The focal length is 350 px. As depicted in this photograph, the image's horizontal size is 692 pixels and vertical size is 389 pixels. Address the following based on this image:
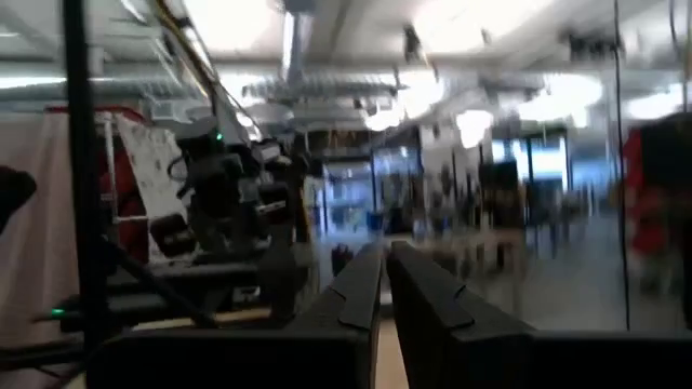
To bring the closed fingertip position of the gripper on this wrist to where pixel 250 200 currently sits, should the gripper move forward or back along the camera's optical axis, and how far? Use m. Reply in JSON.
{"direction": "forward", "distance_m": 0.378}

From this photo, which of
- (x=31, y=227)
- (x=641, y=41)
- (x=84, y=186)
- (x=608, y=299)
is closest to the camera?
(x=84, y=186)

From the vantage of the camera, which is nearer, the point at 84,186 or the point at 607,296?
the point at 84,186

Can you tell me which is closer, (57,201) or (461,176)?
(57,201)

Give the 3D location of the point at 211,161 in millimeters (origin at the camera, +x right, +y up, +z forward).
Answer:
(-183, 48, 471)

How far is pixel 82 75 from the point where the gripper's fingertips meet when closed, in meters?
0.76

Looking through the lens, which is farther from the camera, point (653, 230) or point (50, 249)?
point (653, 230)

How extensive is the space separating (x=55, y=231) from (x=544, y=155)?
16.650 feet

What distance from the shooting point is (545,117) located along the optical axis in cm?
459.2

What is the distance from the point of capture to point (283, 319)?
765 mm

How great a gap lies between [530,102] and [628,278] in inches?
96.19

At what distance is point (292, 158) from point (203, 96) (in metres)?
4.04

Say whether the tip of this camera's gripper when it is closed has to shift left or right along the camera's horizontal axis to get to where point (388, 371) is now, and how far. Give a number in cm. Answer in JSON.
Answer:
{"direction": "right", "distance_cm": 5.5}

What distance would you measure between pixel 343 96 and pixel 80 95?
4.66 m

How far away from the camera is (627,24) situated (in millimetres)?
3856

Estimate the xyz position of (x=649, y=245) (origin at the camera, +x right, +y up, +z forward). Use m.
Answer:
(2.965, -0.475, 3.393)

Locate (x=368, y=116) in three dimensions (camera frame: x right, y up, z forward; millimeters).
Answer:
(315, 1232, 5304)

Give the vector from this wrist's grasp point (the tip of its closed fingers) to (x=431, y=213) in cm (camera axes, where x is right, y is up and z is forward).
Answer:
(117.8, -20.6, 481.6)

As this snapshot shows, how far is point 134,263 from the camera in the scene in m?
0.68

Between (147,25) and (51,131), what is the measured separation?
2043mm

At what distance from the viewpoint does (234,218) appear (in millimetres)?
470

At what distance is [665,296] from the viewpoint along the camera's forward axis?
123.19 inches

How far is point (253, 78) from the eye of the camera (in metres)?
4.48

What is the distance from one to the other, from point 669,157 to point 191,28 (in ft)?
13.69

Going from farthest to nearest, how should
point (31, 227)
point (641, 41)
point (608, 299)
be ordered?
point (641, 41), point (608, 299), point (31, 227)

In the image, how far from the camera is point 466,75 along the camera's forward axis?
4.86m

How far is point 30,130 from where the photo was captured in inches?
80.58
